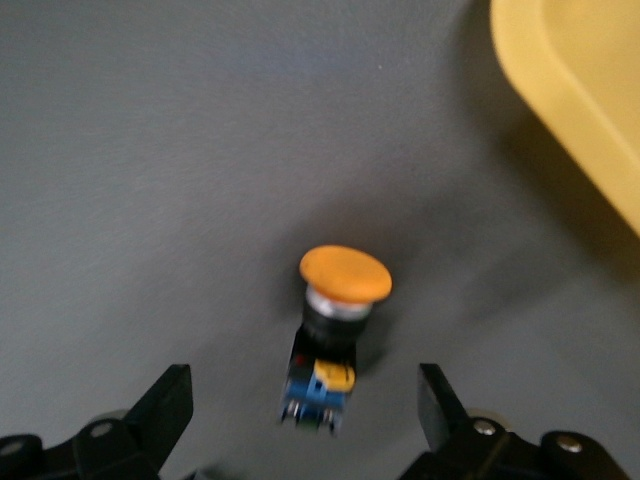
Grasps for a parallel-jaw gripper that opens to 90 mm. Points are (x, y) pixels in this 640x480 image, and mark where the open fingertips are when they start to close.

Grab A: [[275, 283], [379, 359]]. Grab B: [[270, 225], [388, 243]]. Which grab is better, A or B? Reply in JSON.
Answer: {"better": "A", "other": "slips"}

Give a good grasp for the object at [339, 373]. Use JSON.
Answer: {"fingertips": [[274, 318], [383, 332]]}

